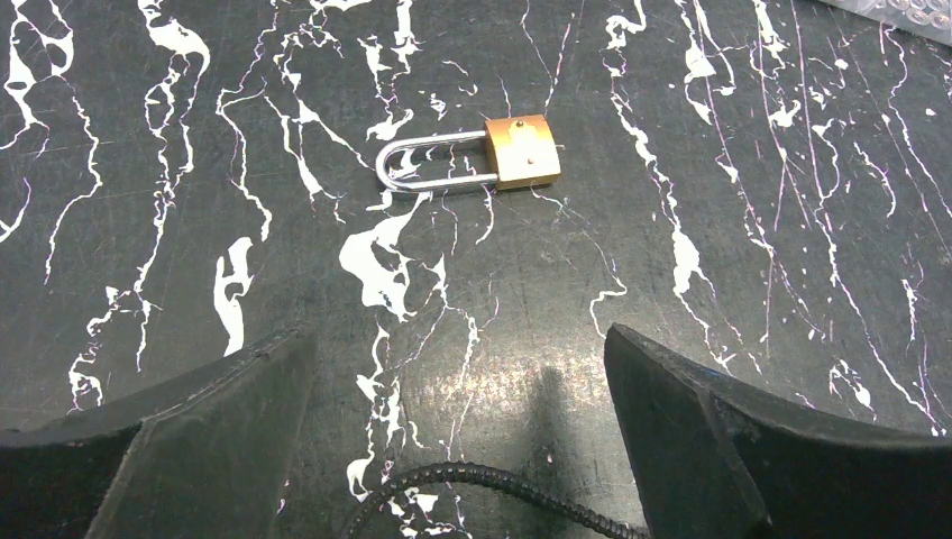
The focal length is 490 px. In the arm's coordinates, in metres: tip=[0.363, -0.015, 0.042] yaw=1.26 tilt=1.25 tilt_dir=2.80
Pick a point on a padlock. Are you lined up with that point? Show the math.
Padlock: at (516, 137)
Going straight down, the gripper lands at: (451, 352)
Gap right in the picture ≈ 0.025 m
Gap up in the picture ≈ 0.087 m
Picture right, in the arm's axes = (cos(yaw), sin(yaw)) = (cos(1.26), sin(1.26)) = (0.306, 0.952)
Picture up, in the arm's axes = (-sin(yaw), cos(yaw)) = (-0.952, 0.306)
Move = gap right * picture right + gap up * picture up = 0.025 * (0.306, 0.952) + 0.087 * (-0.952, 0.306) = (-0.075, 0.050) m
Target = tip + move = (0.363, -0.015) + (-0.075, 0.050) = (0.288, 0.035) m
Length of the move = sqrt((-0.075)^2 + 0.050^2) = 0.090 m
Lined up (within 0.02 m)? 0.090 >= 0.02, so no
